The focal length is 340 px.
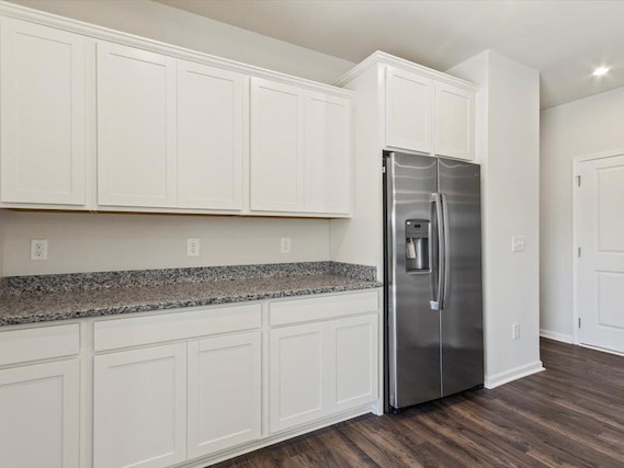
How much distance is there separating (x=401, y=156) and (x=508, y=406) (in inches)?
78.0

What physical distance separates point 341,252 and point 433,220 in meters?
0.74

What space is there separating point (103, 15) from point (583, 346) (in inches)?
211

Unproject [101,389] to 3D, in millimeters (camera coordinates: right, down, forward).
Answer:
(-963, 712, 1496)

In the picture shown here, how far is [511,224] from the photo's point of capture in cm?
303

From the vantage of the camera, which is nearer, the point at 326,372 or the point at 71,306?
the point at 71,306

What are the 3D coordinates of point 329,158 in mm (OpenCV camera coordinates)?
(127, -560, 2501)

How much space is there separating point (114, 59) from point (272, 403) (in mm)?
2110

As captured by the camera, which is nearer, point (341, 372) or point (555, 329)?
point (341, 372)

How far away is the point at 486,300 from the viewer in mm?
2839

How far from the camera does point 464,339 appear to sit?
2651 mm

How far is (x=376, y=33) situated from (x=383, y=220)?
1457 millimetres

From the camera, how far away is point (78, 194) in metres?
1.69

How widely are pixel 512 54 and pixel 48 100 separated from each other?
3.41 metres

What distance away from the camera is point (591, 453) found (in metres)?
2.00

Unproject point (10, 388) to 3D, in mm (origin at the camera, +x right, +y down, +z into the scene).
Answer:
(-1240, 636, 1328)

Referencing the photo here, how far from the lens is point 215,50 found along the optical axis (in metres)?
2.40

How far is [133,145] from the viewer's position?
182cm

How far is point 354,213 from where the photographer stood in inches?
102

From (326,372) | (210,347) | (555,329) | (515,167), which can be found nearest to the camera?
(210,347)

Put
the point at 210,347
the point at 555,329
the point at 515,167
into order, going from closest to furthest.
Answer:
the point at 210,347
the point at 515,167
the point at 555,329

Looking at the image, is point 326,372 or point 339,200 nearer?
point 326,372

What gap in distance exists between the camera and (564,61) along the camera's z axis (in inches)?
122
